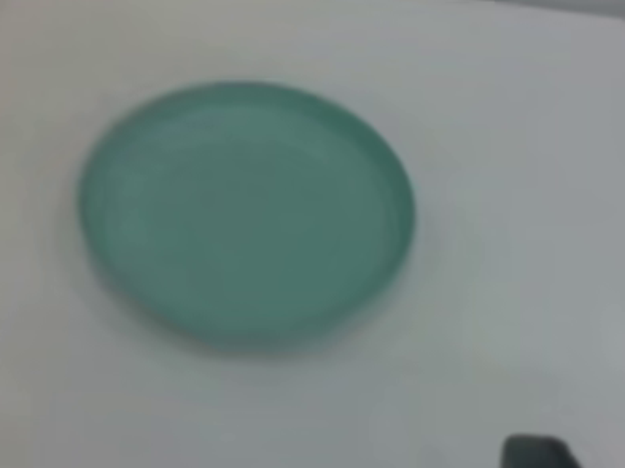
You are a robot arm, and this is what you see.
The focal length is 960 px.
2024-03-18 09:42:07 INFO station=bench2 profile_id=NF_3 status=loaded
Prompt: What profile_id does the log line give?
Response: NF_3

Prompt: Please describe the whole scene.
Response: A round green plate with nothing on it lies on a plain, pale surface. A dark object, possibly part of the gripper, pokes in at the bottom right corner. The picture is rather blurry.

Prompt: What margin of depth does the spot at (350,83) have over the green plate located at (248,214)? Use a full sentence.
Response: The spot at (350,83) sits deeper in the scene than the green plate located at (248,214), by 101 mm.

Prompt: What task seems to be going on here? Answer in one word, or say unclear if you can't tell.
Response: Unclear

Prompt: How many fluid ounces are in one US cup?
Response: 8 fluid ounces

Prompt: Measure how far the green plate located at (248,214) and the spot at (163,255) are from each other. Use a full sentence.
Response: The green plate located at (248,214) and the spot at (163,255) sit about 63 mm from each other.

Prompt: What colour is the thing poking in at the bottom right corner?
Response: Black or very dark grey

